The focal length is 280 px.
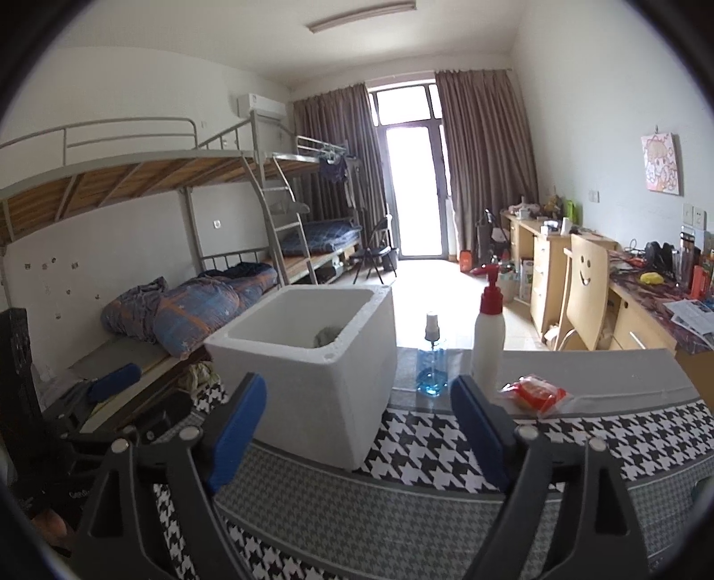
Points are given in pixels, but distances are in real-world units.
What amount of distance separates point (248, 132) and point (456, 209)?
9.356 ft

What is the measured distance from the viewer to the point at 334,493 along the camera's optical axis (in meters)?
0.250

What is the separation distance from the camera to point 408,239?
3.893 metres

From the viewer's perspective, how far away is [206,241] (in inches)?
96.48

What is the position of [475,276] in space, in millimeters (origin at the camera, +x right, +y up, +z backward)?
(1383, 325, -3001)

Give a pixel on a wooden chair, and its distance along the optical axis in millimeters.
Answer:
[584,290], 855 millimeters

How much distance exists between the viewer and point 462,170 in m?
3.090

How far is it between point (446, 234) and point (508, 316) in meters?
1.940

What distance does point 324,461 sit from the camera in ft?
0.942

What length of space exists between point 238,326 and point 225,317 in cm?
118.7

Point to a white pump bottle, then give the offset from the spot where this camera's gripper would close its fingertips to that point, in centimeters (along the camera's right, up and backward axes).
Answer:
(489, 339), offset (14.4, -0.2, -14.7)

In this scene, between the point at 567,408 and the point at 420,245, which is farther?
the point at 420,245

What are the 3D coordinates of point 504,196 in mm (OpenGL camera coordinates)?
(1934, 1417, -3035)

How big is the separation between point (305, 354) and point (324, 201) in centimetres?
401.4

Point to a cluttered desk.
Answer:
(661, 308)

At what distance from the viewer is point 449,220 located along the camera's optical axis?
356.2 cm

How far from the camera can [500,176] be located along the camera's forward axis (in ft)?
9.699

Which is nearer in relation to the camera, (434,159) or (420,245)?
(434,159)

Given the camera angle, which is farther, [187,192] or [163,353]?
[187,192]

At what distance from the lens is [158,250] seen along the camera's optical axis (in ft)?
6.333
